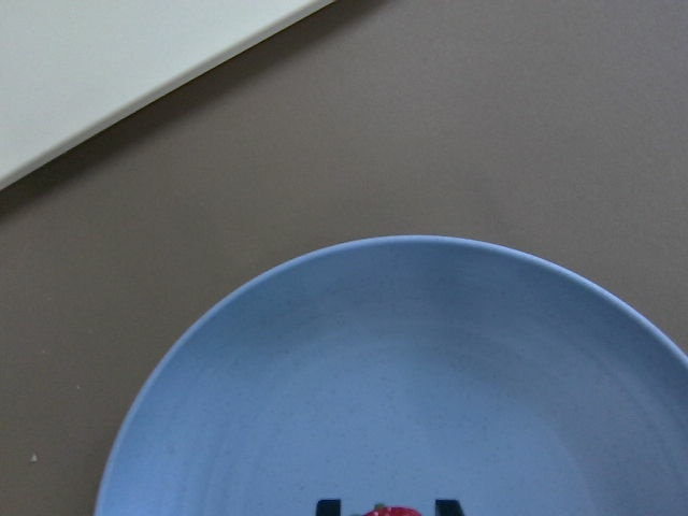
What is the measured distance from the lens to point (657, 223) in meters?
0.20

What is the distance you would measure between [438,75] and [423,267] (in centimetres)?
9.1

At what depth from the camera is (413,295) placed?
0.20 m

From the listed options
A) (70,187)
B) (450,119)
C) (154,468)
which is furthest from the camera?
(70,187)

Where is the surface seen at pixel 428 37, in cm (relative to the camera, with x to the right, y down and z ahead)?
(3.8, -9.9, 22.5)

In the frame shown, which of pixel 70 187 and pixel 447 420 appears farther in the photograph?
pixel 70 187

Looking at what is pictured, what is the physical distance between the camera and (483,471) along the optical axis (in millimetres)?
193

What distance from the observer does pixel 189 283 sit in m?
0.23

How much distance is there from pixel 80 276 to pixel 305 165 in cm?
11.9

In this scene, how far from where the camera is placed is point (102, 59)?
0.24 m

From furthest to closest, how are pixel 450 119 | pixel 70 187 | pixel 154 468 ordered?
pixel 70 187
pixel 450 119
pixel 154 468

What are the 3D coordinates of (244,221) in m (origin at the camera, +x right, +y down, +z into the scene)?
(-0.045, -0.016, 0.226)

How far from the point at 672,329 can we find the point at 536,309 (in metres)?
0.06

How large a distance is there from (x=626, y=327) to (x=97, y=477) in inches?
9.02

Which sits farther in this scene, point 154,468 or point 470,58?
point 470,58

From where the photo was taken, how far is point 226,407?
0.20 meters

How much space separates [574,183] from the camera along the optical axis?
207 millimetres

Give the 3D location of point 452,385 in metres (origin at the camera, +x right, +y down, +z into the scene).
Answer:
(0.043, 0.052, 0.200)

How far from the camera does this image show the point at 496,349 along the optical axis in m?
0.20

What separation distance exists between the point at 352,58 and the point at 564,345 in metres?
0.15

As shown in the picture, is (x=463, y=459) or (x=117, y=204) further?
(x=117, y=204)

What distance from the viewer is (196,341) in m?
0.19

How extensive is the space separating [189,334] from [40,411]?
99 mm
